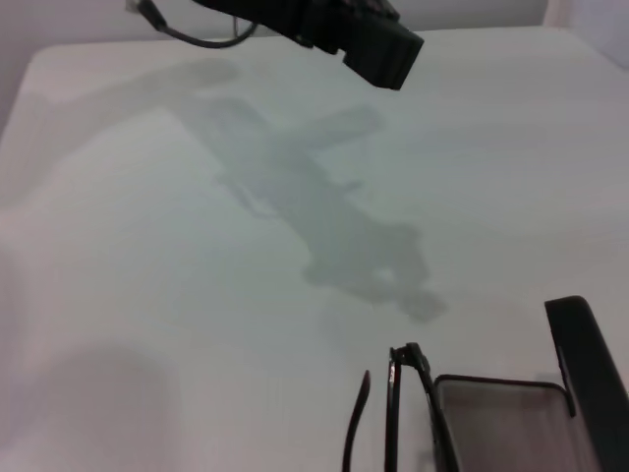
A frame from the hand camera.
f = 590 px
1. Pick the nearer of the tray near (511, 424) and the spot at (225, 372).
The tray near (511, 424)
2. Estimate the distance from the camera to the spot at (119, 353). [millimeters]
320 millimeters
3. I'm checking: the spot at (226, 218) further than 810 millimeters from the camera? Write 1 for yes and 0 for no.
0
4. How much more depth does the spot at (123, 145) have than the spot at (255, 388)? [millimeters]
160 millimeters
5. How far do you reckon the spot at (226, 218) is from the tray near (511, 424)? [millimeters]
227 millimeters
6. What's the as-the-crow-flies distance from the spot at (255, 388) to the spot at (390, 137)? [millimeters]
271 millimeters
